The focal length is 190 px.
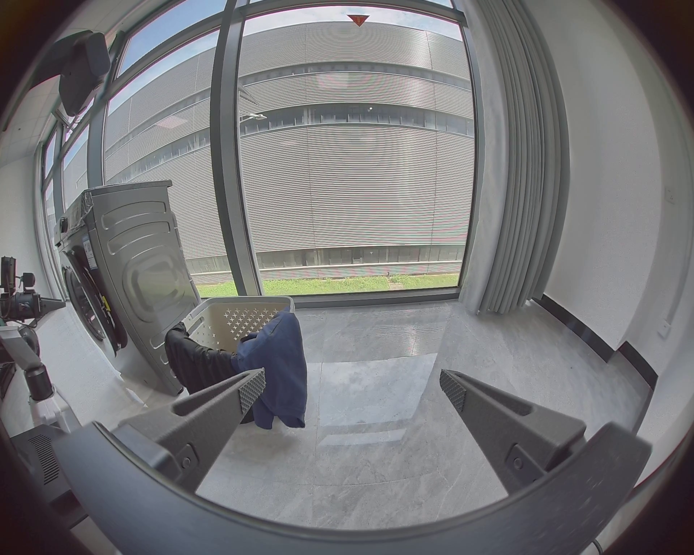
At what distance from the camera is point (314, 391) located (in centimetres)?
65.5

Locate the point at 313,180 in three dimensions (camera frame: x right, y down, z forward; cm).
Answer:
(-19.0, -53.9, 96.5)

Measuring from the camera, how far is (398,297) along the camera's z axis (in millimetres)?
1212

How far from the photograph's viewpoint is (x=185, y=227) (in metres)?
0.990

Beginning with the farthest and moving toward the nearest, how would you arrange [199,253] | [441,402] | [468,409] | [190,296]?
[199,253]
[190,296]
[441,402]
[468,409]

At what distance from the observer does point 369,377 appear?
71.6 cm

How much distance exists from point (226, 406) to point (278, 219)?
3.667 ft

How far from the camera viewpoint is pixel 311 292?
1264 mm

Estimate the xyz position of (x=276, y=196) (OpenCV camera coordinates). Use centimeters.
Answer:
(-40.4, -46.1, 98.9)

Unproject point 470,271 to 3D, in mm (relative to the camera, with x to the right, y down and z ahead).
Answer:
(741, -36, 1009)

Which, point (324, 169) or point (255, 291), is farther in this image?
point (255, 291)

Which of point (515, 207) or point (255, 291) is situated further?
point (255, 291)

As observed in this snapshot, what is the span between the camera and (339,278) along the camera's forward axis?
1233mm

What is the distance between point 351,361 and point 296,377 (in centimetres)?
39.6

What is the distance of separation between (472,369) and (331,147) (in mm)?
1300

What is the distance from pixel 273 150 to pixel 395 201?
0.757 meters

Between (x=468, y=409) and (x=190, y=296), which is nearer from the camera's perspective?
(x=468, y=409)

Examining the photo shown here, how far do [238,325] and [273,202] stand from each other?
704 millimetres

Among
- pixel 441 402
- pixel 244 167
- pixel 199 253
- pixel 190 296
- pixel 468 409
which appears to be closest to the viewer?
pixel 468 409

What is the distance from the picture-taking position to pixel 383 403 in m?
0.603

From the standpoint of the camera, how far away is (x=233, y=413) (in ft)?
0.225

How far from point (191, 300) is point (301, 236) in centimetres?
68.9

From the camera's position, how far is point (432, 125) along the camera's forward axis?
2.780 feet
